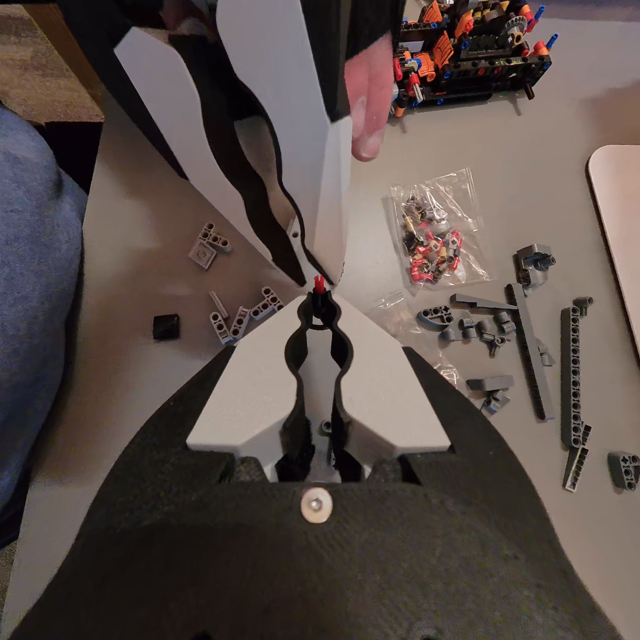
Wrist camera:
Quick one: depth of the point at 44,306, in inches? 6.4 in.
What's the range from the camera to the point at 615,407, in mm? 202 mm.
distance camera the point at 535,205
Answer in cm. 23.5 cm.
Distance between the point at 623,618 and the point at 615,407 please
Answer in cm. 13.2 cm.
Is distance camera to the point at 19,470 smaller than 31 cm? Yes.
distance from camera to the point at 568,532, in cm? 18.2 cm.
